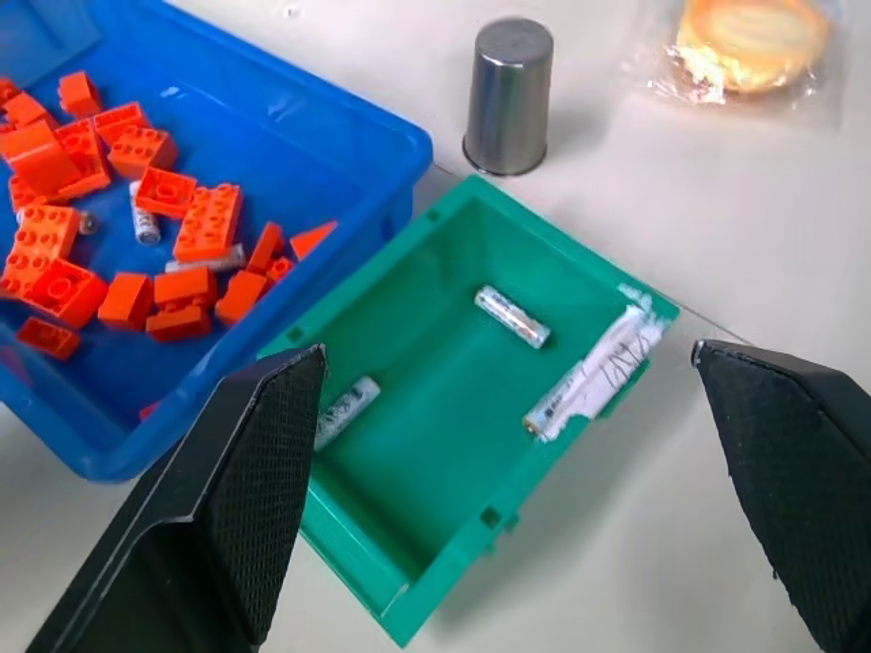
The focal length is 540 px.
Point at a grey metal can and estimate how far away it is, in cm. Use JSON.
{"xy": [508, 95], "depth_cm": 31.6}
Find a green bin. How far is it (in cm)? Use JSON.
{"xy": [407, 599], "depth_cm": 19.2}
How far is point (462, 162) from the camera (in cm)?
36.1
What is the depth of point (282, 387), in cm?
8.0
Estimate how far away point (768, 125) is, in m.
0.38
